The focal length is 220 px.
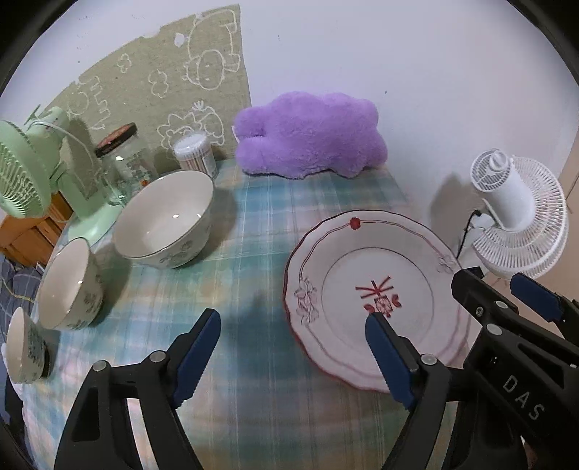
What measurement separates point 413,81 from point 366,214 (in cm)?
28.6

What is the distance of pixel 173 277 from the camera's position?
226mm

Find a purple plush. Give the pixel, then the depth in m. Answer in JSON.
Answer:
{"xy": [308, 137], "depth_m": 0.263}

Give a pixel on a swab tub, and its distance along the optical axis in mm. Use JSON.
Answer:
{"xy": [195, 154], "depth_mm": 275}

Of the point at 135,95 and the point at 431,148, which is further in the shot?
the point at 431,148

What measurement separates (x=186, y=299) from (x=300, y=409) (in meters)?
0.153

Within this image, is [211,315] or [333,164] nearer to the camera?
[211,315]

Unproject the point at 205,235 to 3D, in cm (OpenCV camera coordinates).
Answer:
(-8.3, -1.6, 20.3)

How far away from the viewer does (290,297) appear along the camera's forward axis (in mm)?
172

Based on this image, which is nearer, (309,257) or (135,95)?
(309,257)

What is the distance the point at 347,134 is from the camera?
0.861ft

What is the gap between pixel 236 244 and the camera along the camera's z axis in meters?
0.247

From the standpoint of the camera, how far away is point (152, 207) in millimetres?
226

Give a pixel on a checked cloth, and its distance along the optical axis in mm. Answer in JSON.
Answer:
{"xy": [253, 231], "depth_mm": 256}

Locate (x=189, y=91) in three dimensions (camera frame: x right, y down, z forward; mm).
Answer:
(-163, -255, 257)

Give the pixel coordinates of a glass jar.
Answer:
(125,163)

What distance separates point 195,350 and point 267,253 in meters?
0.163

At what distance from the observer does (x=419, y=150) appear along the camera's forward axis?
37.2 cm

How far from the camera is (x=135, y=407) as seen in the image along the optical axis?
138 millimetres

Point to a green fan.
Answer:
(33,174)

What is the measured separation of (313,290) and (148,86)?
39.5 cm

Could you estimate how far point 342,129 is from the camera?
25.9 centimetres
